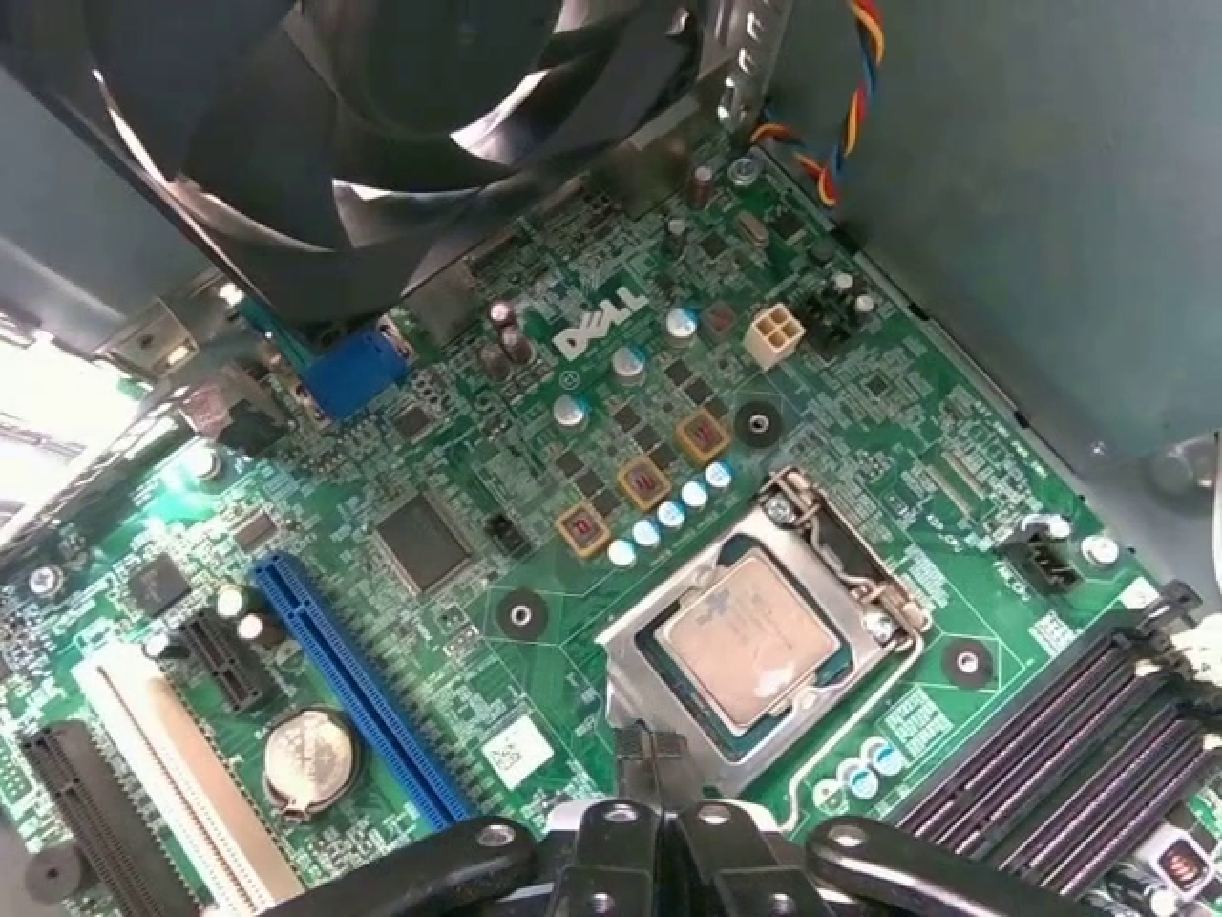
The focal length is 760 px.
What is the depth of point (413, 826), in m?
0.163
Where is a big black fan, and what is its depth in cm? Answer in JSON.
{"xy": [438, 113], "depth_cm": 10.5}
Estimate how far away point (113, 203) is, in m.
0.120
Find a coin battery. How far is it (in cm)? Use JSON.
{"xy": [306, 759], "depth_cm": 16.2}
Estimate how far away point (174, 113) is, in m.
0.086
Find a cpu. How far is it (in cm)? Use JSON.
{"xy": [758, 642], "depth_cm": 16.7}
